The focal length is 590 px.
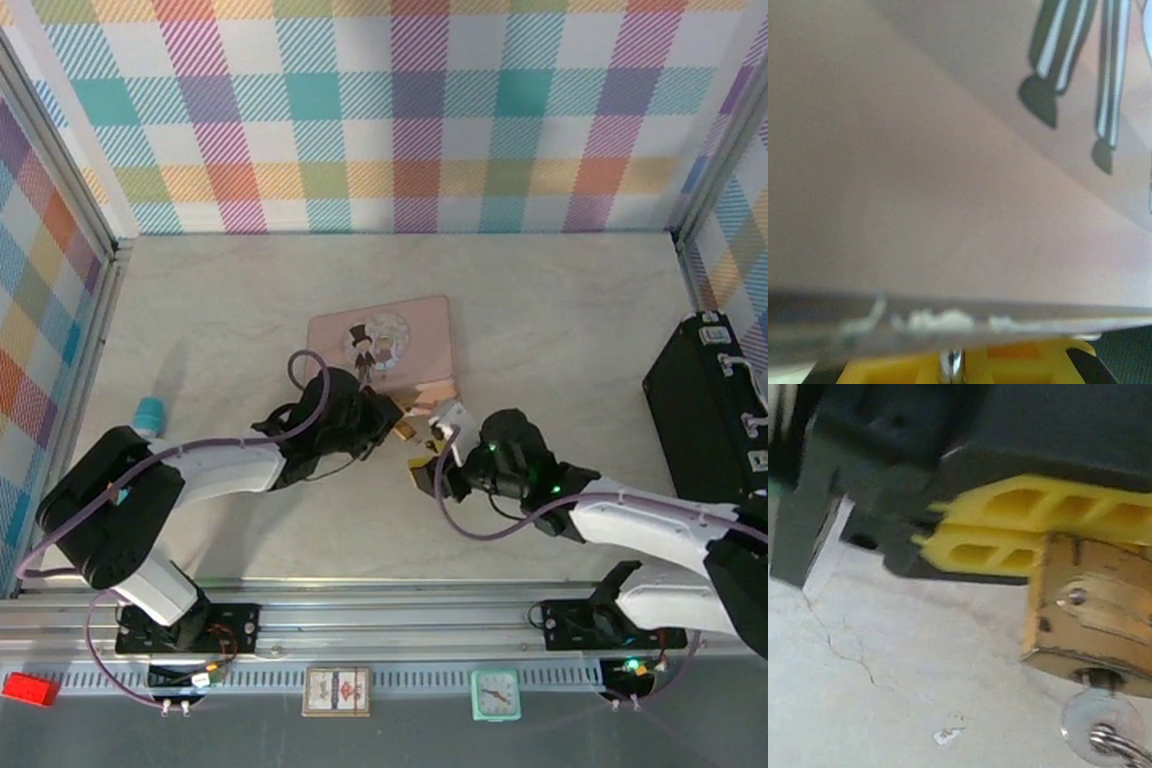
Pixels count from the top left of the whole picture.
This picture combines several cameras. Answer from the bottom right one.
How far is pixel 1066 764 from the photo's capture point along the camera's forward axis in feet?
0.623

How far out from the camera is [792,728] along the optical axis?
222mm

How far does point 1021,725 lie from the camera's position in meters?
0.201

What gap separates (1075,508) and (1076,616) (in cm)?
2.0

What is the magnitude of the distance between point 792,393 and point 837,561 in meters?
0.178

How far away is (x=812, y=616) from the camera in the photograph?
0.251 metres

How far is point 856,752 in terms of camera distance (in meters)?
0.210

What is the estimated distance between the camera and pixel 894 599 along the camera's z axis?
0.246m

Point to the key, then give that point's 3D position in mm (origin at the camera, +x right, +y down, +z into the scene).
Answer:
(1106, 728), at (27, 28, 106)

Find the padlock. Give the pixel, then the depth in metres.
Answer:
[1098,629], 0.108 metres

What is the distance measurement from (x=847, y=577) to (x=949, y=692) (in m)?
0.076

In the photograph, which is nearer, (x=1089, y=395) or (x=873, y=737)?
(x=1089, y=395)

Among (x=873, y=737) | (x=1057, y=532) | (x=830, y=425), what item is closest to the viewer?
(x=830, y=425)

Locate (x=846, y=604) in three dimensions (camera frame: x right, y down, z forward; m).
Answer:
(-0.048, 0.012, 0.250)

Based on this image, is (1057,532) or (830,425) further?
(1057,532)

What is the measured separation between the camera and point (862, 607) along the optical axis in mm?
247

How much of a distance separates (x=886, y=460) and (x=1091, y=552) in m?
0.046

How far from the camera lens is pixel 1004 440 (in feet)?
0.303

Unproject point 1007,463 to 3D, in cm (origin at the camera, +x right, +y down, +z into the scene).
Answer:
(0.8, -1.8, 9.5)
